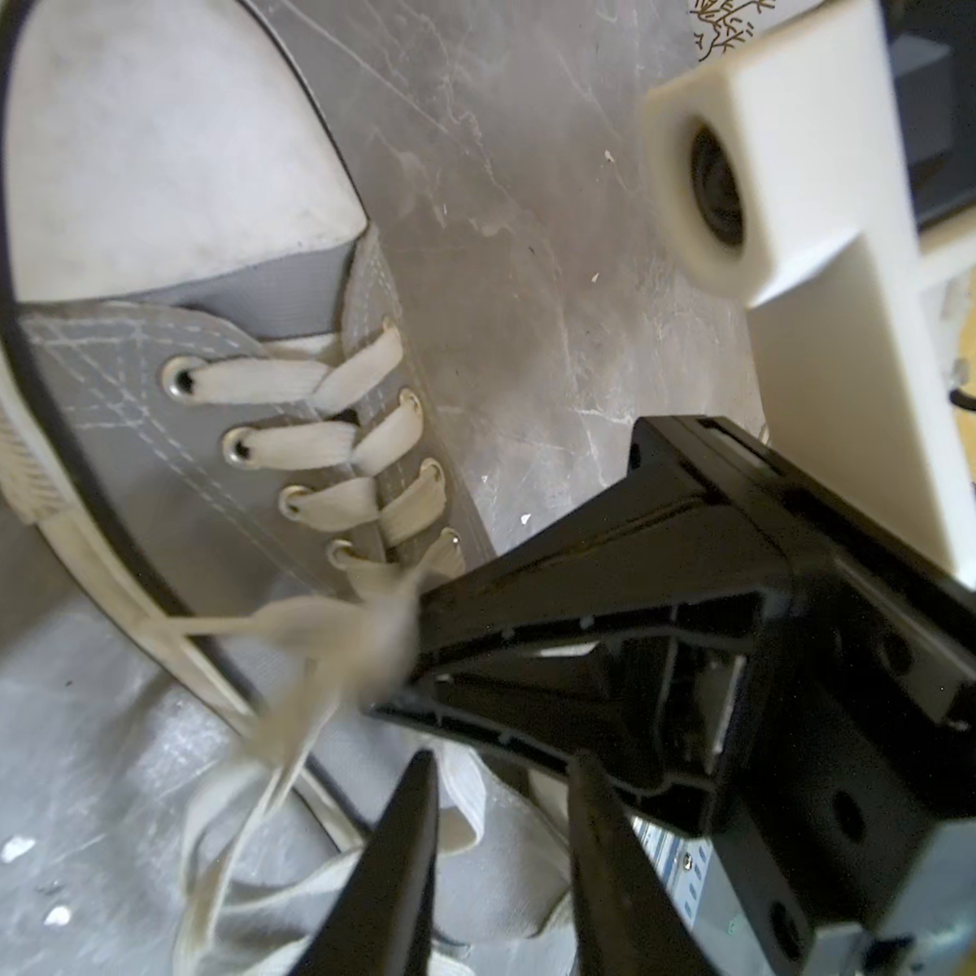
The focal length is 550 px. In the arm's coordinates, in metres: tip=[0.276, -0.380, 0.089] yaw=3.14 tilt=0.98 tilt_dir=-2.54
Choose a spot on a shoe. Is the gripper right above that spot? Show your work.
Shoe: pixel (184, 405)
Where the gripper would land: (401, 739)
Gap right in the picture ≈ -0.033 m
Gap up in the picture ≈ 0.063 m
Picture right, in the arm's axes = (cos(yaw), sin(yaw)) = (cos(3.14), sin(3.14)) = (-1.000, 0.002)
Picture up, in the arm's axes = (-sin(yaw), cos(yaw)) = (-0.002, -1.000)
Move = gap right × picture right + gap up × picture up = -0.033 × (-1.000, 0.002) + 0.063 × (-0.002, -1.000) = (0.033, -0.063) m
Target = tip + move = (0.276, -0.380) + (0.033, -0.063) = (0.309, -0.443) m
Distance to move = √(0.033² + (-0.063)²) = 0.071 m
Lined up (within 0.02 m)? 0.071 ≥ 0.02, so no
